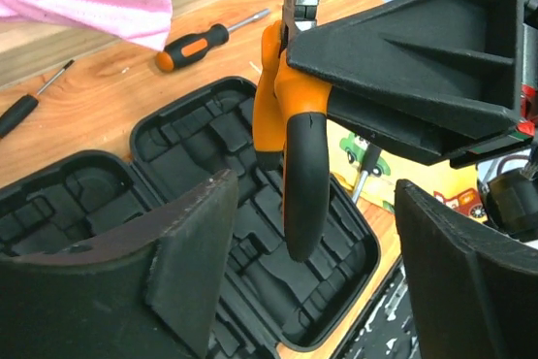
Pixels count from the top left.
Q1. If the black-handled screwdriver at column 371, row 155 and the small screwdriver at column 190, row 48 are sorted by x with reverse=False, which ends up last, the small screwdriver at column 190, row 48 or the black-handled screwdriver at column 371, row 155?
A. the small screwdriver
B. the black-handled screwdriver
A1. B. the black-handled screwdriver

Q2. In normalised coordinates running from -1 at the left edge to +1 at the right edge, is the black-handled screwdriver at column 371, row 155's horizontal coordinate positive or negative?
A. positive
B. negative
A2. A. positive

